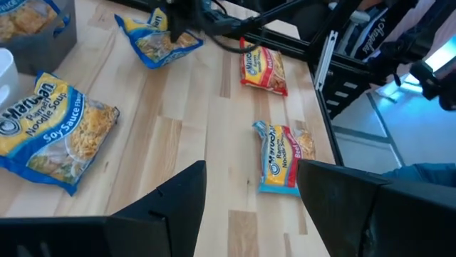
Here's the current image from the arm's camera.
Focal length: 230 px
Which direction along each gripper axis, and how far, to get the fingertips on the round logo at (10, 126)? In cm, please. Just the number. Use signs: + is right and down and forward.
[-25.4, 2.6, 14.3]
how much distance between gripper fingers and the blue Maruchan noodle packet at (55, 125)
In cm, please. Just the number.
28.3
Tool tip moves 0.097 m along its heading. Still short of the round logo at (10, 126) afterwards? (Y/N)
Y.
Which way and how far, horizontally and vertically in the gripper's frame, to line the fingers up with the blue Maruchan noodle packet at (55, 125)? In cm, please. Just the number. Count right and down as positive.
[-22.5, 3.4]
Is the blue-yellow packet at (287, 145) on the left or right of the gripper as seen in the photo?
right
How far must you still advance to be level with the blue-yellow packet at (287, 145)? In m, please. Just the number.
0.281
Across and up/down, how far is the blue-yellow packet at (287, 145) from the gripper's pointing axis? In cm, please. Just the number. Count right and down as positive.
[9.1, 10.9]
